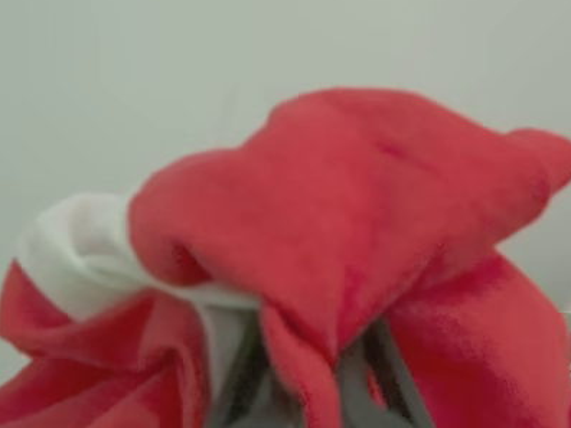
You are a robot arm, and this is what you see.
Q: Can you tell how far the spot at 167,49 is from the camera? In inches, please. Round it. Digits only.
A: 23
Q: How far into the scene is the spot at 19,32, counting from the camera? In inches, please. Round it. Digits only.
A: 20
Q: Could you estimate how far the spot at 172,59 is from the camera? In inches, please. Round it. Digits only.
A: 23
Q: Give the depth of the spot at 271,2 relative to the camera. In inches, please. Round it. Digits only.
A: 24
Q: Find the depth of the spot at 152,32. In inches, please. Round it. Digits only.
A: 22
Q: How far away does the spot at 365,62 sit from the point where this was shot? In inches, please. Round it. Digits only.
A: 27
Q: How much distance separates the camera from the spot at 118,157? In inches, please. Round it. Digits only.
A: 23
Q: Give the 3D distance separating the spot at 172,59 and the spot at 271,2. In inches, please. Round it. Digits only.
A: 4
